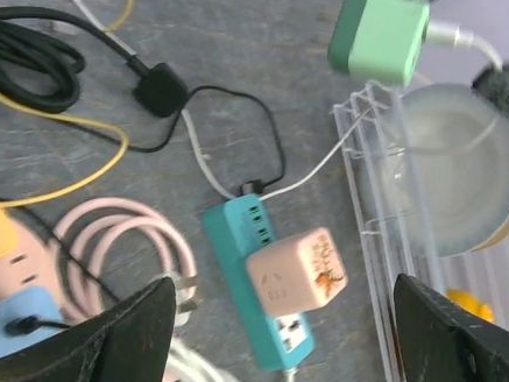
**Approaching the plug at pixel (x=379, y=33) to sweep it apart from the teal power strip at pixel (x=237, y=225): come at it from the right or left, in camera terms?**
Left

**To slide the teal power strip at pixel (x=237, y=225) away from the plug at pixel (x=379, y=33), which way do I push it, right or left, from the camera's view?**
Left

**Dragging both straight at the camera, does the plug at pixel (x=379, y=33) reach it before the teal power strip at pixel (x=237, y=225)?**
Yes

